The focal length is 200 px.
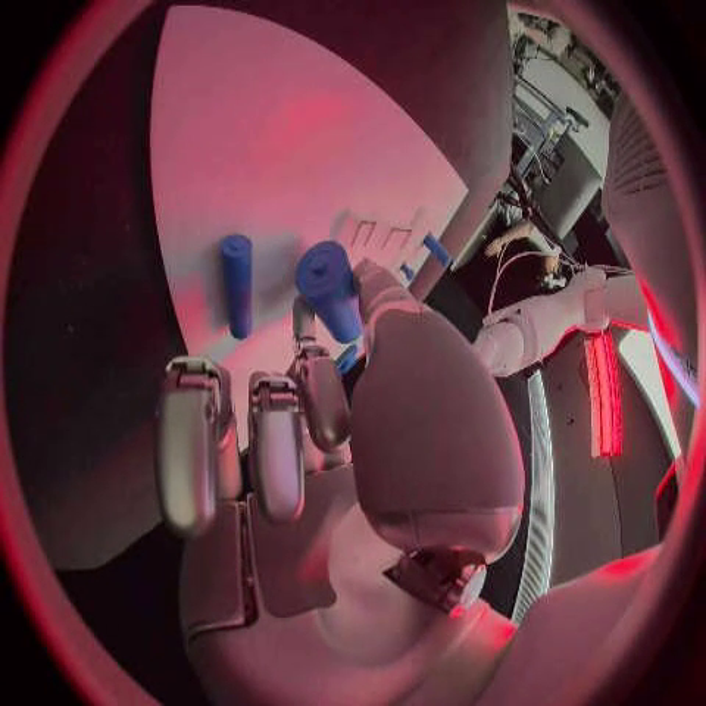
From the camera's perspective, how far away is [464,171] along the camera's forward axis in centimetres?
20.1

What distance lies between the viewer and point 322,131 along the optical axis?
0.236 ft

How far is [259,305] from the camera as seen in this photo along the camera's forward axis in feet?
0.403

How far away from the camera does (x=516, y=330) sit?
30.0 centimetres

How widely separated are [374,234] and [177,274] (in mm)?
129

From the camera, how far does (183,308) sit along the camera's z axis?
0.079 m

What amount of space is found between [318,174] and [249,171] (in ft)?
0.126

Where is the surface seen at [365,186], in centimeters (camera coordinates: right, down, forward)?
(1.2, -9.1, 11.7)

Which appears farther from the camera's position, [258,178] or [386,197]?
[386,197]

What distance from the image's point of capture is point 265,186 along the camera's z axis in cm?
7.4

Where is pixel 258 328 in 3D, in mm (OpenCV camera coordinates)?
(-66, -14, 138)

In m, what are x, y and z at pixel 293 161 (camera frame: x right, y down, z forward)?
(-0.025, -0.071, 0.074)

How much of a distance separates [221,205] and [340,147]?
0.214 feet

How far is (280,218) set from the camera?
92 millimetres

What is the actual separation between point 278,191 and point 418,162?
0.125 m

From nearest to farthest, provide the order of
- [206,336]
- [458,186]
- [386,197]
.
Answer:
[206,336]
[386,197]
[458,186]

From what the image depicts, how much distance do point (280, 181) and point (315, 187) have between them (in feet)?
0.075

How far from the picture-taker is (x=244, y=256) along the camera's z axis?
74mm

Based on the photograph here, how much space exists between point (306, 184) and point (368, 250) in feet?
0.248

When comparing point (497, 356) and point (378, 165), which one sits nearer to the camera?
point (378, 165)

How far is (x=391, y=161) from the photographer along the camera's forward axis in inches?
4.47

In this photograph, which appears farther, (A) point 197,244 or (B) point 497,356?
(B) point 497,356

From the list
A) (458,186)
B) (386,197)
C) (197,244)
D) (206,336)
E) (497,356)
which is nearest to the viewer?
(197,244)
